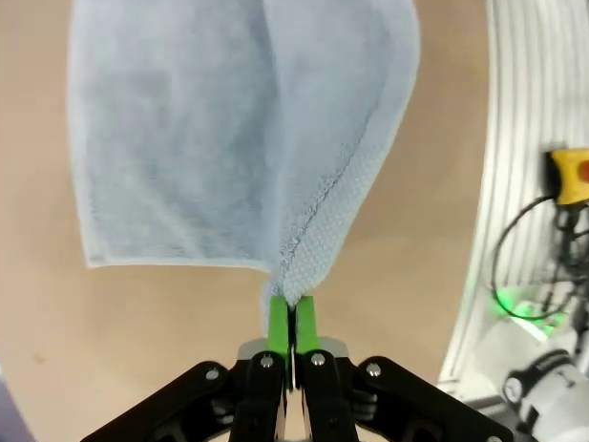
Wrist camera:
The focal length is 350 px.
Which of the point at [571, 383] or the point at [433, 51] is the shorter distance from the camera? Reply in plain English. The point at [433, 51] is the nearer one.
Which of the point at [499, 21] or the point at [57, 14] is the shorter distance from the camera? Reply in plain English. The point at [57, 14] is the nearer one.
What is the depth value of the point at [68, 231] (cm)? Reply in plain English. Approximately 29.2cm.
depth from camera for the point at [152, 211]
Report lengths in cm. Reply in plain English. Somewhere near 29.2cm.
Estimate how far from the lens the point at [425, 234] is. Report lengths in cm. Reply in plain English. That's 30.8cm.
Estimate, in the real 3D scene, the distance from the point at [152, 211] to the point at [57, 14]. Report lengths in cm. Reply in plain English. Around 22.6cm.
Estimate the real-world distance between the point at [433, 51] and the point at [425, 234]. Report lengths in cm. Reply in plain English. ~16.9cm
